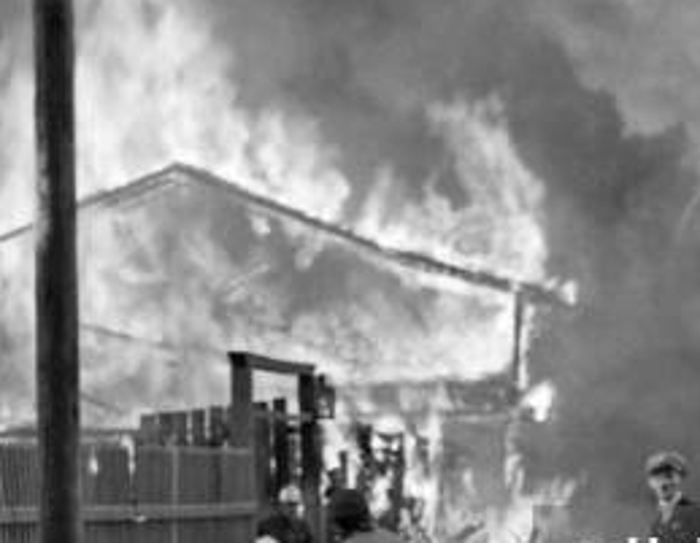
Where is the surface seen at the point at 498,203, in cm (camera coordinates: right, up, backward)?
(235, 106, -3446)

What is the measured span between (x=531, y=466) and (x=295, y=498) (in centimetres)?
1052

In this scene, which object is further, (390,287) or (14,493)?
(390,287)

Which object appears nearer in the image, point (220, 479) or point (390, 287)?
point (220, 479)

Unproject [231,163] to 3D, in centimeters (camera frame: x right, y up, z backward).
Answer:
(-189, 171, -3471)

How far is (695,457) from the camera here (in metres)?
34.0

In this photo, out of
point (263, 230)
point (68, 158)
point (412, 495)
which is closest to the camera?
point (68, 158)

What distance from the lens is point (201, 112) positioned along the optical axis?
35.1 metres

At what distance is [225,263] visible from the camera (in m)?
33.1

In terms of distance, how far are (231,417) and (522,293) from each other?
13634mm

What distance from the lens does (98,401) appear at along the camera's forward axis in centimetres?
3193

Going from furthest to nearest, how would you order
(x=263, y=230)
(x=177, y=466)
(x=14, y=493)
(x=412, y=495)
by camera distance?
(x=263, y=230), (x=412, y=495), (x=177, y=466), (x=14, y=493)

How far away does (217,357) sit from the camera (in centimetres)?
3232

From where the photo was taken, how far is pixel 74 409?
1089 cm

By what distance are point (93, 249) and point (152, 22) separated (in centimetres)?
455

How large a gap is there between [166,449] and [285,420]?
14.1 feet

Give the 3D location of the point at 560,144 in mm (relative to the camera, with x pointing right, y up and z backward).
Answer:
(3445, 2072, -35680)

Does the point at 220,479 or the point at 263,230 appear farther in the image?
the point at 263,230

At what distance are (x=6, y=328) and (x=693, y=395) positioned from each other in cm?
1074

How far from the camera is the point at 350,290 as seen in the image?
32.6 m

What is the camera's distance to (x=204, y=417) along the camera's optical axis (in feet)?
66.1

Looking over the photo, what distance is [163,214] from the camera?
33.6 m

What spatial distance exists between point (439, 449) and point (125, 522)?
14.8 m
